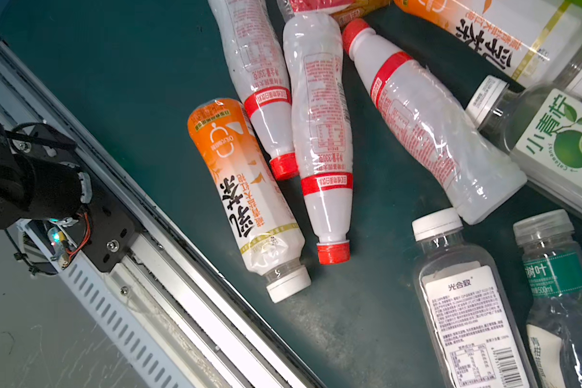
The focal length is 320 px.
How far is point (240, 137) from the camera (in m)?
0.30
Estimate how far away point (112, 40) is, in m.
0.40
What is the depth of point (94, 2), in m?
0.41
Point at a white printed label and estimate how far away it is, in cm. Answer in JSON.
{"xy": [476, 338], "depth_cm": 25.4}
